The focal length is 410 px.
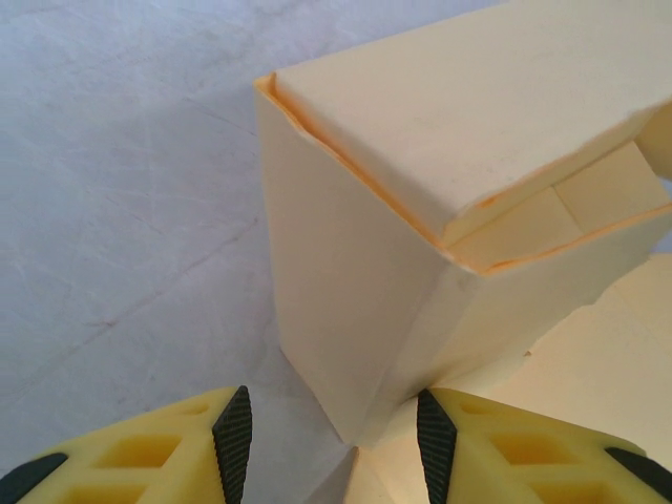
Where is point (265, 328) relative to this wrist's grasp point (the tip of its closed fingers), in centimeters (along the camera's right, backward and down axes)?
(-2.3, -5.0, -0.9)

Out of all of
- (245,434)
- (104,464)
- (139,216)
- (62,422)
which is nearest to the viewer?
(104,464)

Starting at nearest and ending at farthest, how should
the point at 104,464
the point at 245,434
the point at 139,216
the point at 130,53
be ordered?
the point at 104,464 → the point at 245,434 → the point at 139,216 → the point at 130,53

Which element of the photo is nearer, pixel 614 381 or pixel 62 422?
pixel 62 422

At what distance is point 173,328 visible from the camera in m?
0.13

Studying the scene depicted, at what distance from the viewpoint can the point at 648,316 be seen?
0.627 feet

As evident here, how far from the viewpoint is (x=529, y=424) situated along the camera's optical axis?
0.07 meters

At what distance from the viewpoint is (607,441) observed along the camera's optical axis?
64mm

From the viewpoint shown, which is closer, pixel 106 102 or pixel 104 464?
pixel 104 464

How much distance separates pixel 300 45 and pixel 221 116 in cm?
5.7

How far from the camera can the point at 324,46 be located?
0.20 metres

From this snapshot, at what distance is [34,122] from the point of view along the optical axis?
14.5 centimetres

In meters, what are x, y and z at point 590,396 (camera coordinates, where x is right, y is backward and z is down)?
(0.107, -0.168, 0.059)

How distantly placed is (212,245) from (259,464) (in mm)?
74

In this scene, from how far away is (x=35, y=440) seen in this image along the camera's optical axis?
114mm

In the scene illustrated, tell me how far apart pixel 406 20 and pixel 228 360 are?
19.4 centimetres

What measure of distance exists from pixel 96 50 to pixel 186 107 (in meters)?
0.04

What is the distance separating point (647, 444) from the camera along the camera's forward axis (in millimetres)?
167

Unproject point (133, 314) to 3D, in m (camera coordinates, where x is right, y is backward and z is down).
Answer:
(-0.063, -0.132, 0.020)

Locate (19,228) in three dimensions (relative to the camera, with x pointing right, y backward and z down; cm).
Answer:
(-10.0, -13.2, -0.8)

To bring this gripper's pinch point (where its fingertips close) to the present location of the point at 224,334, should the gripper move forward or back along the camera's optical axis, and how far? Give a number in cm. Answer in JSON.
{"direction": "forward", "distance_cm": 4.5}

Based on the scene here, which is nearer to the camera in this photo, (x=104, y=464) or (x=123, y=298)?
(x=104, y=464)

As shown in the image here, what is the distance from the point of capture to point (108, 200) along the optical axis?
0.468 feet

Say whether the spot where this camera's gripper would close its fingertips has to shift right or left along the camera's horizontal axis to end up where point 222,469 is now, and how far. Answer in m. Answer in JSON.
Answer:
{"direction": "left", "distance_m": 0.020}

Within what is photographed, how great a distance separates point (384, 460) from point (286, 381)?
1.67 inches

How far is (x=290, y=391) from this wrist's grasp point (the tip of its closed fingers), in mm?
48

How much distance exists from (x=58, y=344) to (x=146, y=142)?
7.7 cm
